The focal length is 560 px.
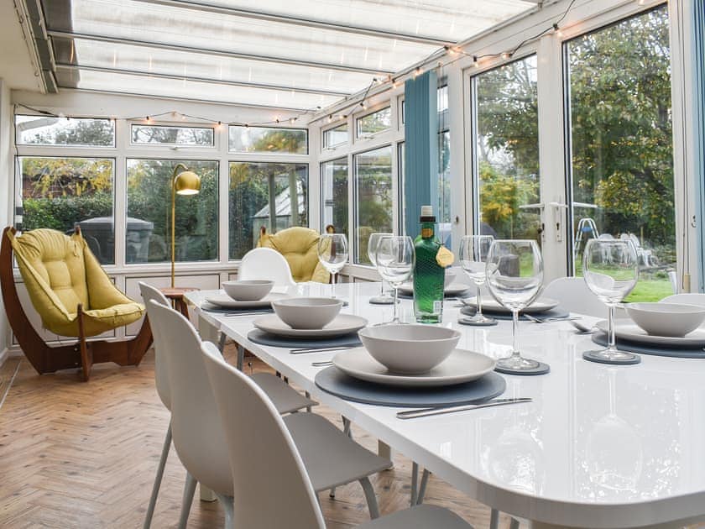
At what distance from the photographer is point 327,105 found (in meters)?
5.83

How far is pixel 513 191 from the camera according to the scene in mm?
3809

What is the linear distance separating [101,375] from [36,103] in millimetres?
2817

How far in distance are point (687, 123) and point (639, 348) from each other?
6.23 ft

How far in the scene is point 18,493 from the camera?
2428 millimetres

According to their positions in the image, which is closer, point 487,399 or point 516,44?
point 487,399

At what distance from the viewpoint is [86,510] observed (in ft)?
7.41

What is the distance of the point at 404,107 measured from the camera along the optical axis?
4.58 metres

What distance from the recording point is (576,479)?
540 millimetres

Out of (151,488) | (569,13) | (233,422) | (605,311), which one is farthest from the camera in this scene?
(569,13)

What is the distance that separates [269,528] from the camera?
752mm

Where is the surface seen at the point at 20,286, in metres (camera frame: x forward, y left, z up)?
(5.39, 3.19, -0.21)

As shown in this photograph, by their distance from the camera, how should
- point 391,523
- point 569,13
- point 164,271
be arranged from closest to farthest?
point 391,523 < point 569,13 < point 164,271

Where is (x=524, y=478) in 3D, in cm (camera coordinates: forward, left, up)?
(55, -17, -21)

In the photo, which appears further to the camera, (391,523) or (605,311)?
(605,311)

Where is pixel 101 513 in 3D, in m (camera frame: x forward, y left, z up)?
(2.24, 1.00, -0.99)

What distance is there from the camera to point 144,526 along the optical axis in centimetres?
190

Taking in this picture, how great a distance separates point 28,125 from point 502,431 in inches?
241

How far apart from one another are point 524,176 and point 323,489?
2.95 m

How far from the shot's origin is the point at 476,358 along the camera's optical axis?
0.99 meters

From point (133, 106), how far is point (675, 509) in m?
6.22

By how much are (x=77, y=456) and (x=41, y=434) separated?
0.51 m

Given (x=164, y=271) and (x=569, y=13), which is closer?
(x=569, y=13)
